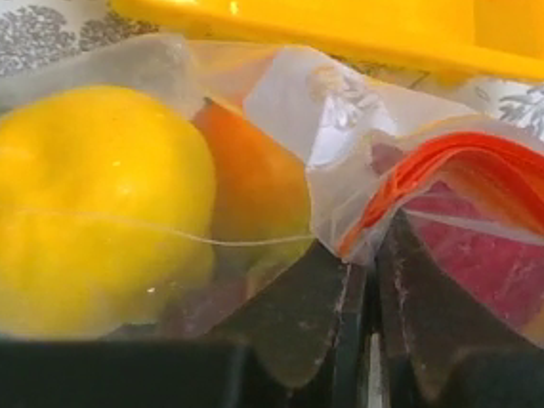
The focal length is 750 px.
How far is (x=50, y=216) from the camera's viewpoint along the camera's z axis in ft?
0.669

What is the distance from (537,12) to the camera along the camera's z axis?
39.8cm

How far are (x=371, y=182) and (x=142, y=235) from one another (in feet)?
0.289

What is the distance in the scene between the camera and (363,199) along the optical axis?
0.129m

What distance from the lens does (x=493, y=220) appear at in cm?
17.9

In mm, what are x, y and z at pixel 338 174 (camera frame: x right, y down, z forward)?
(12, -6, 138)

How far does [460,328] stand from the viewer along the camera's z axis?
8.2 centimetres

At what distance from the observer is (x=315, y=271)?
4.10 inches

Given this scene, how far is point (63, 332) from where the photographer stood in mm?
206

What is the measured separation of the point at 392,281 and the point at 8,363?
68 mm

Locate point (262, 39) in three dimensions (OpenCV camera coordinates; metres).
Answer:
(-0.004, -0.077, 0.349)

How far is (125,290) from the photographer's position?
0.206 meters

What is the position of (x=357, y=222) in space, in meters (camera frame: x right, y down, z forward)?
(0.014, 0.003, 0.125)

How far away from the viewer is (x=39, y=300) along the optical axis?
206 millimetres

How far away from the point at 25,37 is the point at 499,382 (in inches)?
13.23
